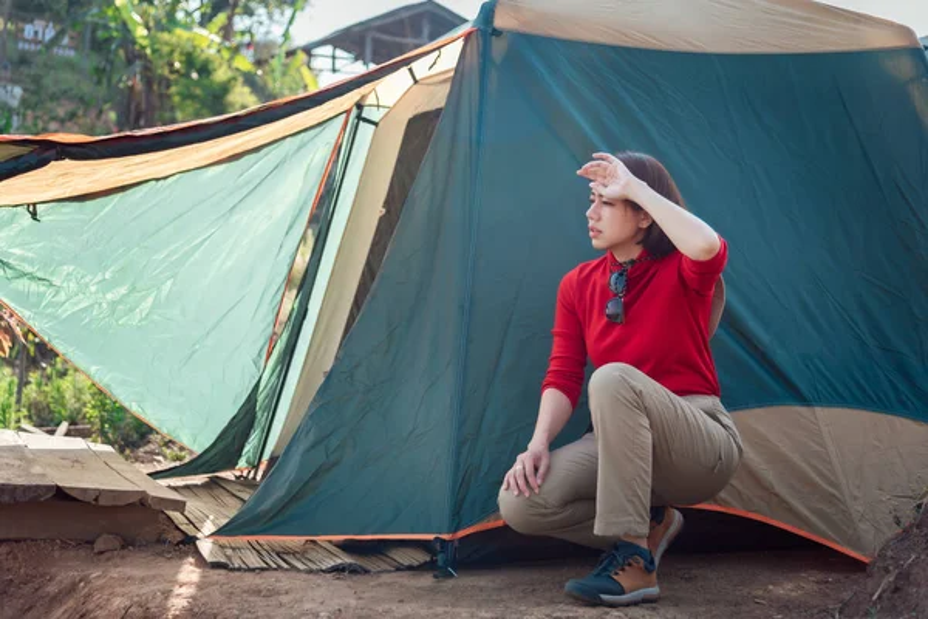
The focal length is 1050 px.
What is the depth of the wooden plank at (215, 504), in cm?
435.0
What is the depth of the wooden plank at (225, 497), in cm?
453.7
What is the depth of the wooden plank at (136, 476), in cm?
378.5
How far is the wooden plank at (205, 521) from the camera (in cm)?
404.1
